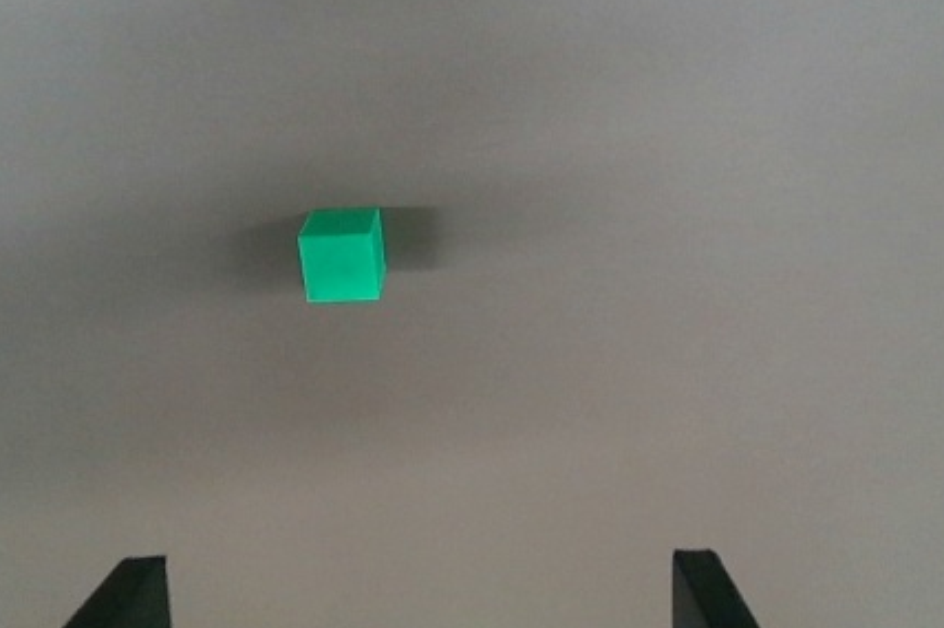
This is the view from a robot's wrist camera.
Q: how much left or right till im lined up with the green cube
(in centimeters)
A: left by 5.2
Q: Guess how far the green cube is from the lens. (in centimeters) Number only.
A: 39.6
Q: wrist camera vertical offset from the gripper axis to the green cube
(in centimeters)
A: up by 4.2
